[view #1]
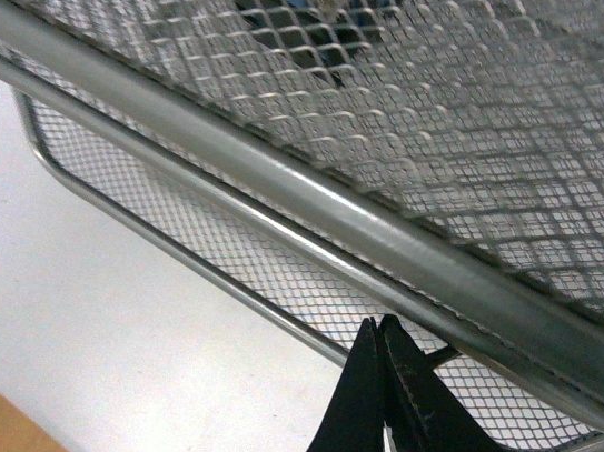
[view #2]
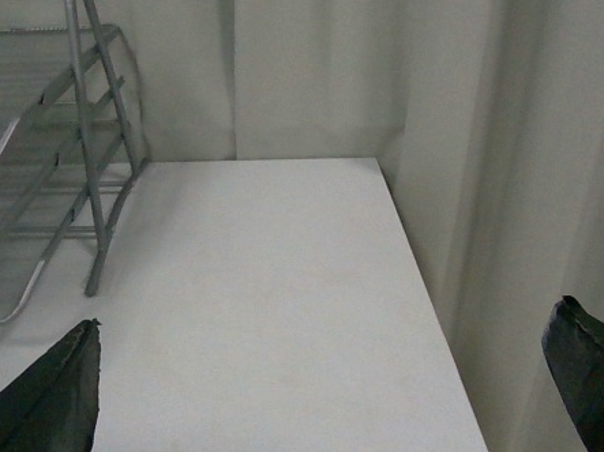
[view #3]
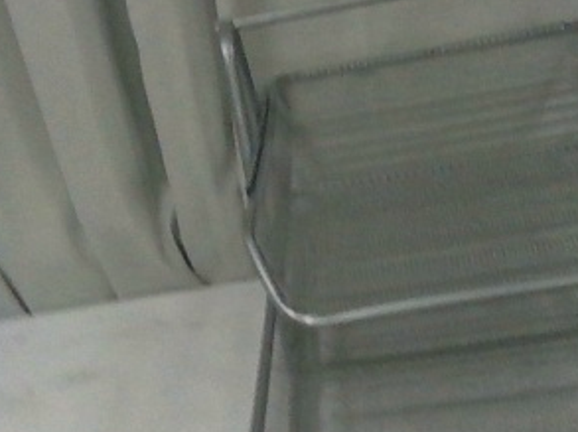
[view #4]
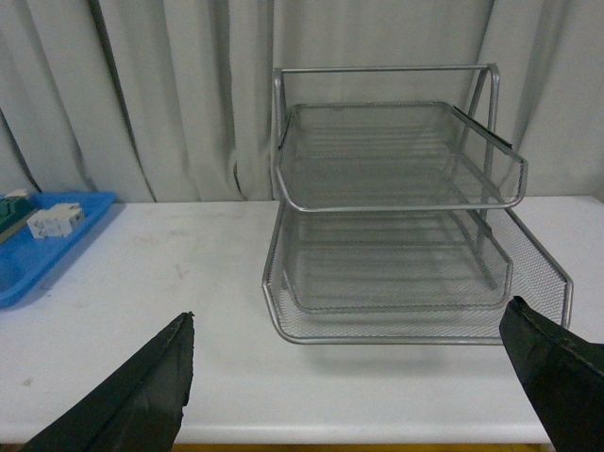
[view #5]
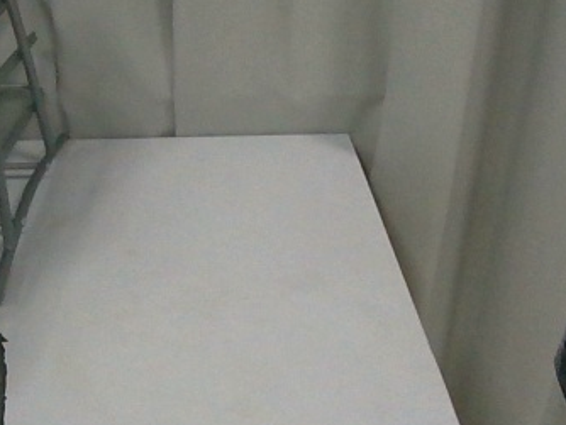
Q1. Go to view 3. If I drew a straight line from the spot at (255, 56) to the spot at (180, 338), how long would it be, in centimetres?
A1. 24.7 cm.

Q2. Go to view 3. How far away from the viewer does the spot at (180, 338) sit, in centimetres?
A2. 68.6 cm.

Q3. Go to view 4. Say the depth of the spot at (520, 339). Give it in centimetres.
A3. 8.9 cm.

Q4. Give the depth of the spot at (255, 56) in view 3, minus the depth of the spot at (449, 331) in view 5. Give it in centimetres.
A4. -26.6 cm.

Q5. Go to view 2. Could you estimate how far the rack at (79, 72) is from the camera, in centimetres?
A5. 46.8 cm.

